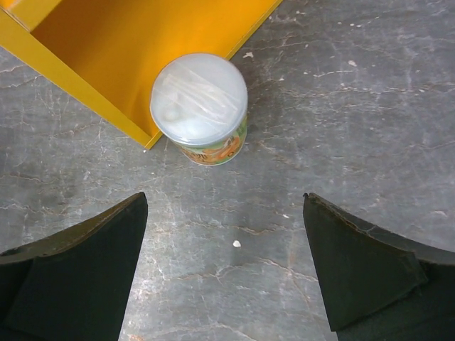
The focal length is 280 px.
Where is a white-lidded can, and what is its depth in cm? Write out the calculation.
Location: (200, 95)
Edge pixels: (151, 109), (246, 109)
Size in the image = 246 − 151 = 95 px
True size ≈ 7.3 cm
Distance = focal length × true size ÷ size in the image = 280 × 7.3 ÷ 95 = 21.5 cm
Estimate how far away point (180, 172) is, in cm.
28.8
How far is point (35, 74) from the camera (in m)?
0.322
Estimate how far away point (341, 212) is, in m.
0.115
